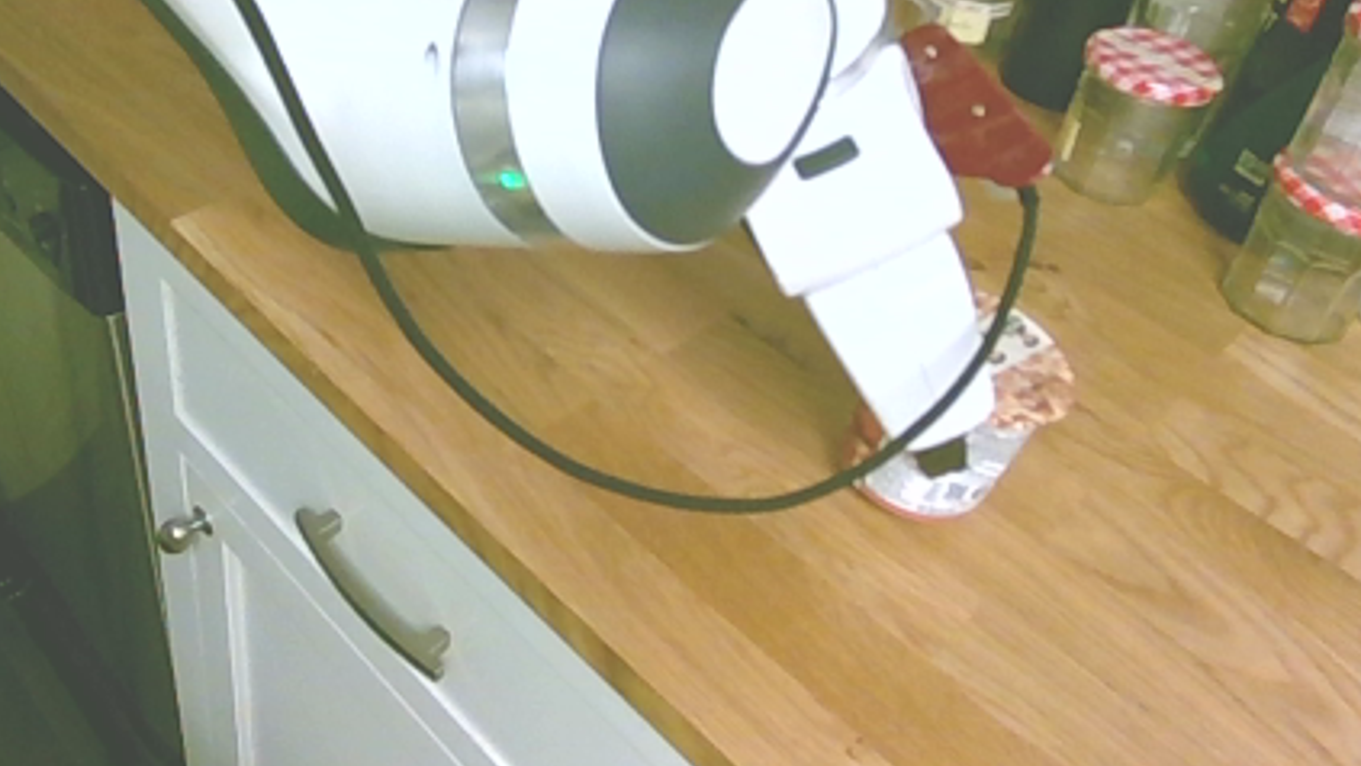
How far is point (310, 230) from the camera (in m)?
0.403
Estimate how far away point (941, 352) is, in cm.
40.6
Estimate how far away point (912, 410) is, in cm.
41.8
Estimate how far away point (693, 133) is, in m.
0.317
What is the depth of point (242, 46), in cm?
36.5
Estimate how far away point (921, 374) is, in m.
0.410
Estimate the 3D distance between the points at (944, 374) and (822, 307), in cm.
4.6
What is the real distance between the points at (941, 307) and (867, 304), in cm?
2.3
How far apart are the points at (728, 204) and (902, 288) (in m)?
0.097
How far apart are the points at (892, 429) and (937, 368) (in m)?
0.027
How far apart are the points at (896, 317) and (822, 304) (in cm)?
2.3
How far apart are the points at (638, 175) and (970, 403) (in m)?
0.169
